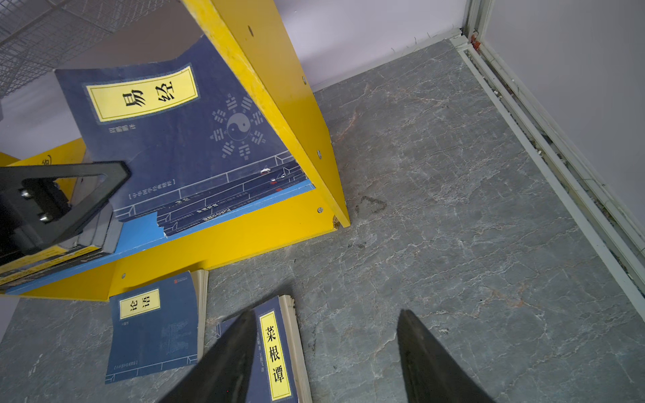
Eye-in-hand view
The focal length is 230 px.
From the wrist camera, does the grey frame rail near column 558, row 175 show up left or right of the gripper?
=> right
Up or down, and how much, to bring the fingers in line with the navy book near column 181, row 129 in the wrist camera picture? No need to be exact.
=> up 0.04 m
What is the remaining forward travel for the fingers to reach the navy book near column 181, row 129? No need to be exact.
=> about 0.16 m
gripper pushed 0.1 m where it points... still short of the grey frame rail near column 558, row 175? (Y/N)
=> Y
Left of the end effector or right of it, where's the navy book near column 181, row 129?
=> left
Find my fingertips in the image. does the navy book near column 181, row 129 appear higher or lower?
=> higher
